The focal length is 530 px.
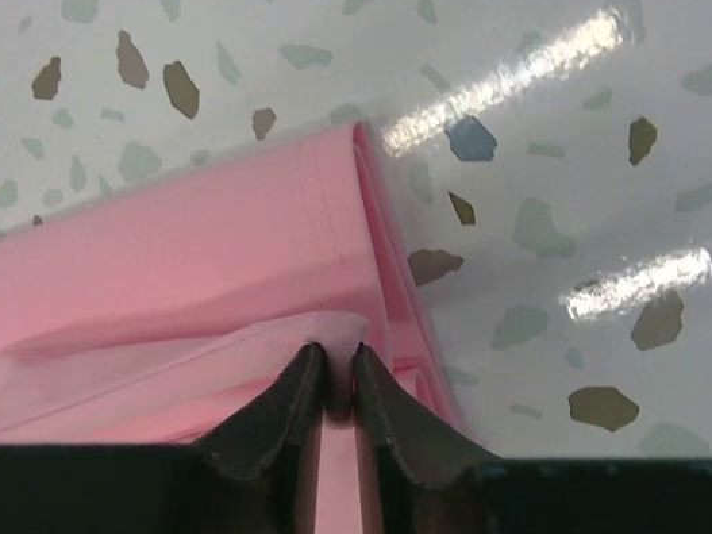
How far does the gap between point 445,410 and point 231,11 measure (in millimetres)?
156

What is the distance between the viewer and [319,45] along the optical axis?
0.579ft

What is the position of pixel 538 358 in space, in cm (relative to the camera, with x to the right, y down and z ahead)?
(6.1, 3.1, 17.7)

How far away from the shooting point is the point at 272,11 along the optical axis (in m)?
0.178

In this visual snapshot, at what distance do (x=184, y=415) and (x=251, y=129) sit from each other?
0.105 metres

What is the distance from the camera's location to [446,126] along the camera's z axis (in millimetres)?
171

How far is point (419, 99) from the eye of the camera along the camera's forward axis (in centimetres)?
17.1

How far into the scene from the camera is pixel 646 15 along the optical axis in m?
0.151

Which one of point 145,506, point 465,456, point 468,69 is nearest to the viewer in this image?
point 145,506

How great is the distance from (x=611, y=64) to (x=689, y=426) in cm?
11.4

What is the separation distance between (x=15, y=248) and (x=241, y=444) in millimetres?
191

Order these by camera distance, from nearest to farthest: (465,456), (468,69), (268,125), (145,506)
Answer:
(145,506), (465,456), (468,69), (268,125)

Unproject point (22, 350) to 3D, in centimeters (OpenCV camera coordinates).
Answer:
(-14.1, 3.5, 21.7)

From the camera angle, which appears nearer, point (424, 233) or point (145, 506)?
point (145, 506)

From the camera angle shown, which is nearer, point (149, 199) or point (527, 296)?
point (527, 296)

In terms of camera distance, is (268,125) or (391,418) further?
(268,125)

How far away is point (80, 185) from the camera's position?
0.213m

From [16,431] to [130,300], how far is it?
3.29 inches

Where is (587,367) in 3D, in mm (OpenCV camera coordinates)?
(75, 33, 173)

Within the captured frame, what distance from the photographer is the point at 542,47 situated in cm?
15.9

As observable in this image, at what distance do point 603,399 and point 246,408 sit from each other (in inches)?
5.10

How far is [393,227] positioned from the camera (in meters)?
0.180

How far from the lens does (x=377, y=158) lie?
17.8cm
